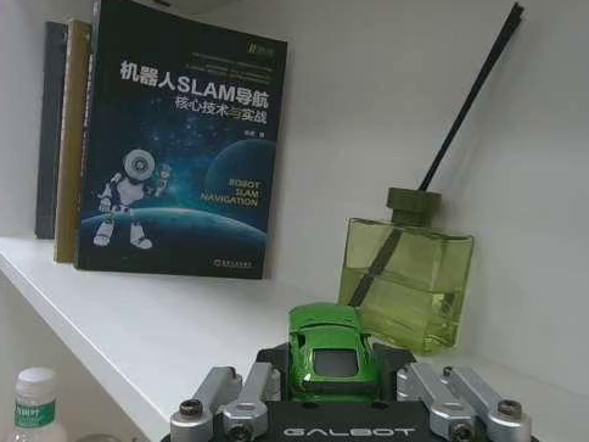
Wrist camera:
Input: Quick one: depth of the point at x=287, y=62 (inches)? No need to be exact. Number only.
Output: 21
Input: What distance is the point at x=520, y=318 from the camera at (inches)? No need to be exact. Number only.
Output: 13
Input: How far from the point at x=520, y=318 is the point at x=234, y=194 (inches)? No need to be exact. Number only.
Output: 12
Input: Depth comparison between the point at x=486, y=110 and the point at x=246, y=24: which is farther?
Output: point at x=246, y=24
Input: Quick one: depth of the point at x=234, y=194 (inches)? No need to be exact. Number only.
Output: 20
